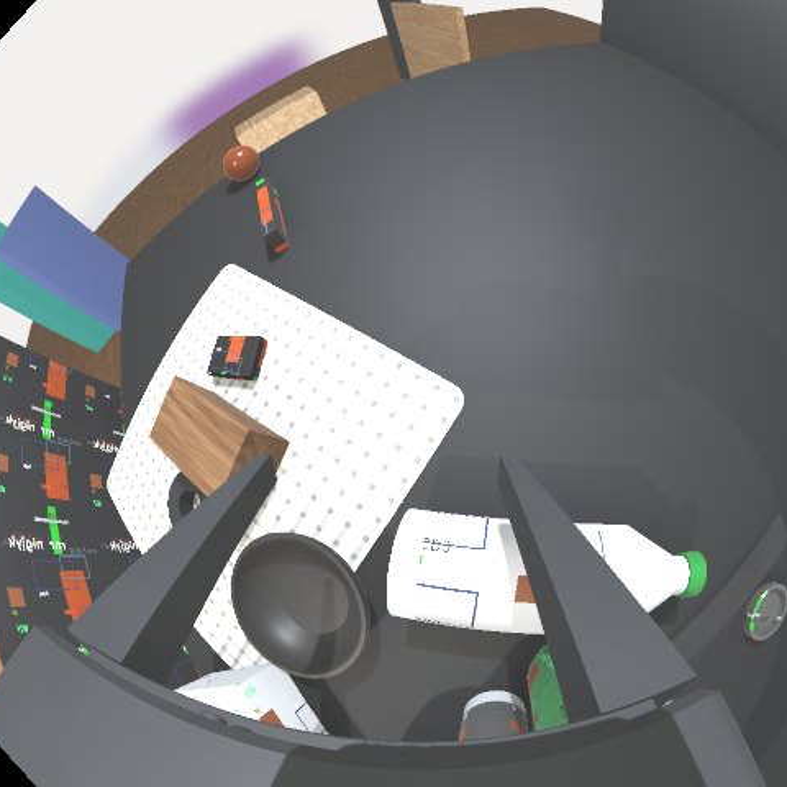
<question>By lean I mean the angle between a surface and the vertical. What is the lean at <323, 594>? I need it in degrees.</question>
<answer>90 deg</answer>
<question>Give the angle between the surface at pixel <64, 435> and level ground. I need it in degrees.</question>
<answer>90 deg</answer>
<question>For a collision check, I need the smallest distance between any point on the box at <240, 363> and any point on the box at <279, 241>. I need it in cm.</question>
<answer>10.7 centimeters</answer>
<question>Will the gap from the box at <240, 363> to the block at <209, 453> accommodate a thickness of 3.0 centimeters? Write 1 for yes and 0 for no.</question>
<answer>0</answer>
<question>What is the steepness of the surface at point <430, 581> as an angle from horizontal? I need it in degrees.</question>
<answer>1 deg</answer>
